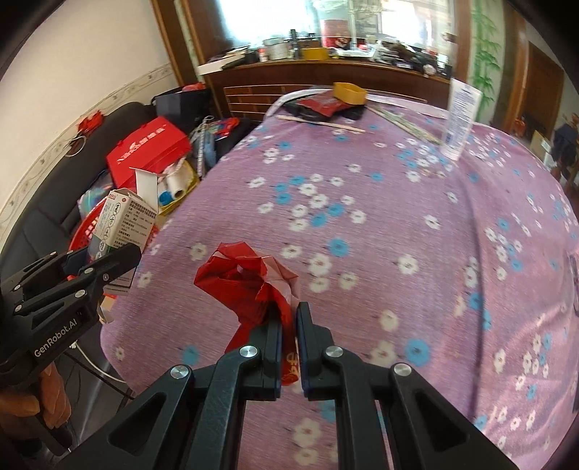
Compared with the spot at pixel [266, 385], is the spot at pixel [415, 210] farther from the camera? Answer yes or no.
Answer:
Yes.
What depth would a depth sensor at the camera report for the spot at pixel [358, 83]?
Answer:
Around 63.5 centimetres.
Given the spot at pixel [97, 233] and the spot at pixel [213, 97], return the one closer to the camera.
Answer:
I'd say the spot at pixel [97, 233].
Which one's nearer, the spot at pixel [241, 95] or the spot at pixel [167, 197]?
Answer:
It's the spot at pixel [167, 197].
what's the real distance the spot at pixel [97, 233] to the spot at pixel [266, 385]
Answer:
Just about 16.7 centimetres.
From the spot at pixel [415, 210], how far is the spot at pixel [213, 97]?
Answer:
Roughly 127.0 centimetres.
